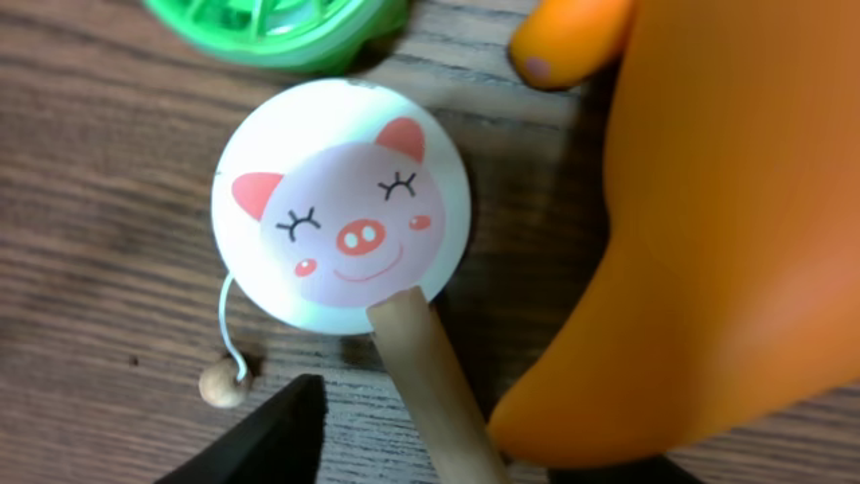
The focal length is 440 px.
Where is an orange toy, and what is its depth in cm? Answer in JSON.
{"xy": [708, 335], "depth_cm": 5.1}
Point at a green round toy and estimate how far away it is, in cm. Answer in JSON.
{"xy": [300, 35], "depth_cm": 7.1}
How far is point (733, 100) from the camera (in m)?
0.051
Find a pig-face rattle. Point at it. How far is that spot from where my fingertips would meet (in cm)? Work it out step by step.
Where the fingertips would meet: at (425, 400), depth ≈ 9.5 cm
Pig-face rattle: at (341, 207), depth ≈ 8.1 cm
Forward = object depth - fingertip depth = 8.1 - 9.5 = -1.4 cm
Right of the fingertips ≈ -1.5 cm
Down from the fingertips ≈ -4.1 cm
Straight-line distance = √(forward² + right² + down²) = √((-1.4)² + (-1.5)² + (-4.1)²) = 4.6 cm
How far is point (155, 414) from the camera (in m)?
0.116
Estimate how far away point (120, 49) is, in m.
0.097
